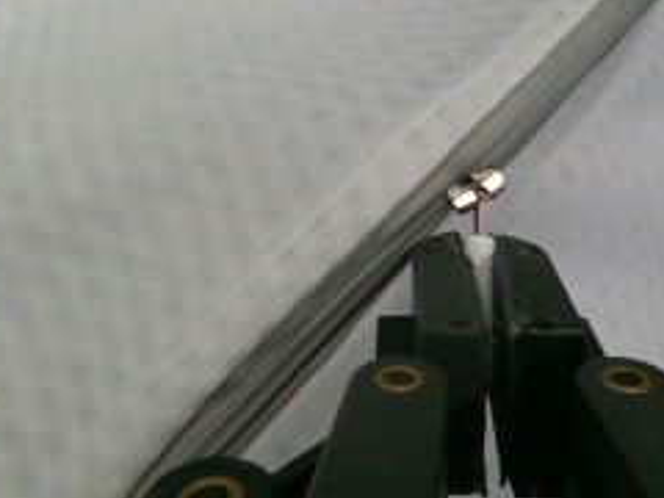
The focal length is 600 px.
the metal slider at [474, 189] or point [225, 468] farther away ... the metal slider at [474, 189]
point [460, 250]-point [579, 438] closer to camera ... point [579, 438]
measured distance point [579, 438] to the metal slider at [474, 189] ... 56 mm
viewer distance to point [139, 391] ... 96 mm
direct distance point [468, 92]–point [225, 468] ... 83 mm
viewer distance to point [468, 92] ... 115 mm
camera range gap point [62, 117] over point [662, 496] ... 88 mm
